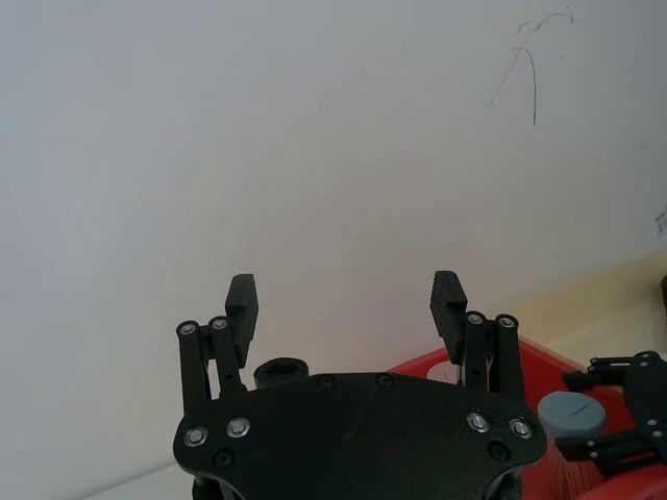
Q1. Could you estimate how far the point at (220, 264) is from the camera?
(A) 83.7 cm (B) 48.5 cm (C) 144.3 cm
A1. B

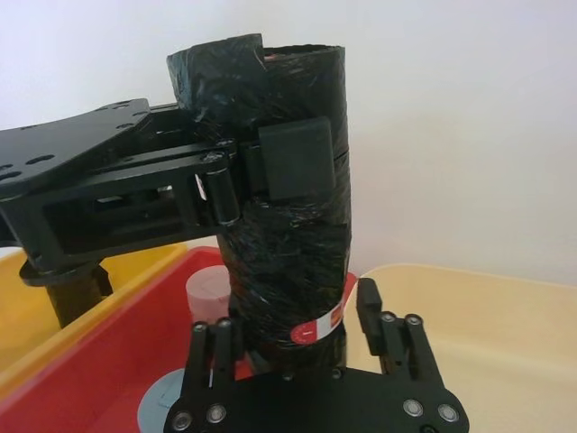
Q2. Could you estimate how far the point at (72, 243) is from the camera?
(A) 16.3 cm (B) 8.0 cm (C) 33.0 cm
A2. B

